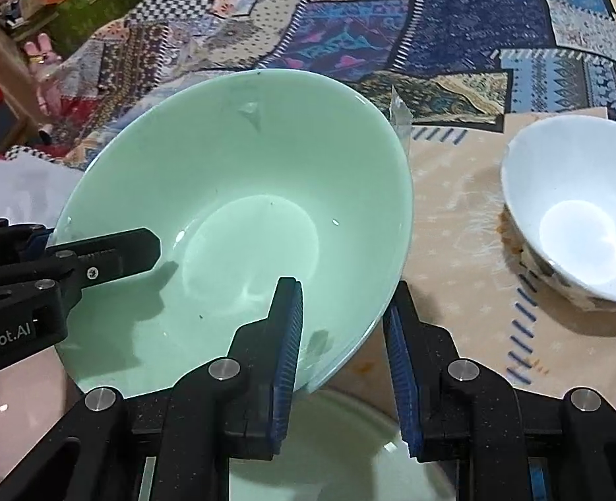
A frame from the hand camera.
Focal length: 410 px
estimated depth of the white bowl = 21.9 centimetres
true distance the spot at (326,84) to the spot at (22,103) = 174.8 centimetres
